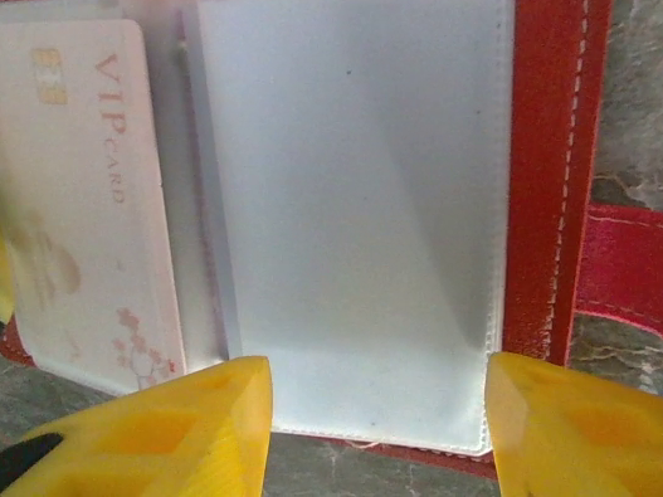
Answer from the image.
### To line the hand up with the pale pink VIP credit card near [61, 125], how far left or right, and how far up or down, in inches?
2.6 inches to the left / 1.6 inches up

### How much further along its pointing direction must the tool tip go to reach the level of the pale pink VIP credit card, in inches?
1.2 inches

